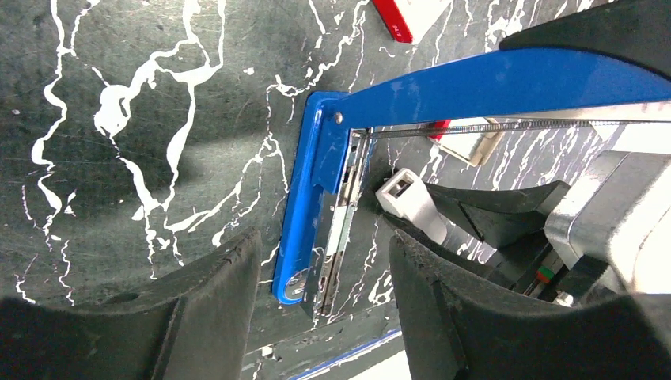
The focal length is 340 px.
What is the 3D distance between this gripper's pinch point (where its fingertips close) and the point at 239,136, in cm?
6.4

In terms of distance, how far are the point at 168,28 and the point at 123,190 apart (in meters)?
0.070

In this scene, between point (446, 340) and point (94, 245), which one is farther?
point (94, 245)

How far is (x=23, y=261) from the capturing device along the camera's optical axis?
0.138m

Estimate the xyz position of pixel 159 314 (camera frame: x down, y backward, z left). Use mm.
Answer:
(22, -61, 31)

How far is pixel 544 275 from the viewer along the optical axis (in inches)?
6.34

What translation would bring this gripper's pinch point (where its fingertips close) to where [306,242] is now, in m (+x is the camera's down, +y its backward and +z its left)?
(0.014, -0.069, 0.012)

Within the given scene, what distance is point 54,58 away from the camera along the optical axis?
113mm

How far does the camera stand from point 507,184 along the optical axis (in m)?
0.400

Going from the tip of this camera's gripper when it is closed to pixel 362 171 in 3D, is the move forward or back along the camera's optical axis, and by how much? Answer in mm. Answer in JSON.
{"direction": "forward", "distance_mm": 38}

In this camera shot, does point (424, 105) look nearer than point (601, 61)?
No

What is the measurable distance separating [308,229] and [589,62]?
0.159m

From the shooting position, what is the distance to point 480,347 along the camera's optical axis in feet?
0.199

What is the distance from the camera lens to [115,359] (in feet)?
0.176

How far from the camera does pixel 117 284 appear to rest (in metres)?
0.169

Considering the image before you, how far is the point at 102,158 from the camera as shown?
0.137 m

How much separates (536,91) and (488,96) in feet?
0.046

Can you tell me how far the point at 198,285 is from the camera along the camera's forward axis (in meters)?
0.083

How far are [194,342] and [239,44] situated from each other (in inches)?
4.71

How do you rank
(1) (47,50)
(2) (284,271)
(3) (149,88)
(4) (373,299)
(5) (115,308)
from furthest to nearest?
(4) (373,299) → (2) (284,271) → (3) (149,88) → (1) (47,50) → (5) (115,308)

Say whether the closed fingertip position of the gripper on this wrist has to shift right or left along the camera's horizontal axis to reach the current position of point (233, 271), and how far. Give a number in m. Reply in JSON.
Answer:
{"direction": "left", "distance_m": 0.027}

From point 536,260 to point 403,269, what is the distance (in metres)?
0.088

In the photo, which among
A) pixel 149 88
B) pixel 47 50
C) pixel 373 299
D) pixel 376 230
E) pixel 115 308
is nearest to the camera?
pixel 115 308

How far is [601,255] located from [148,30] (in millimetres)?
174

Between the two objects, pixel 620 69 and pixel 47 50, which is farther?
pixel 47 50

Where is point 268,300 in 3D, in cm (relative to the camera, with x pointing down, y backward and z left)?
(7.7, -24.5, 4.3)

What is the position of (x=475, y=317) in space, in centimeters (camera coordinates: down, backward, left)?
(2.3, -6.3, -2.7)
